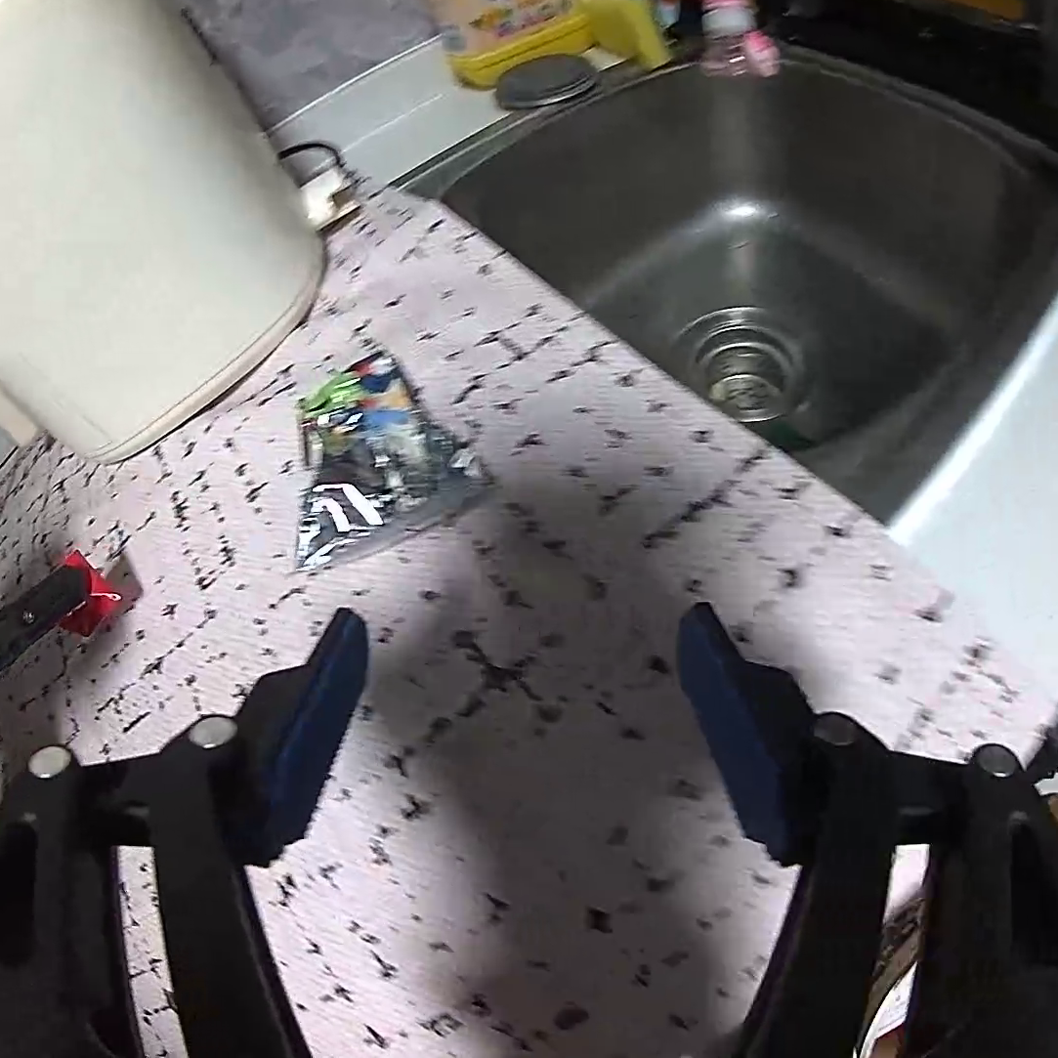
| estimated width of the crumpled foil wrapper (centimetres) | 6.6 |
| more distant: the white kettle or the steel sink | steel sink |
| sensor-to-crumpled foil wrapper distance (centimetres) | 21.5 |
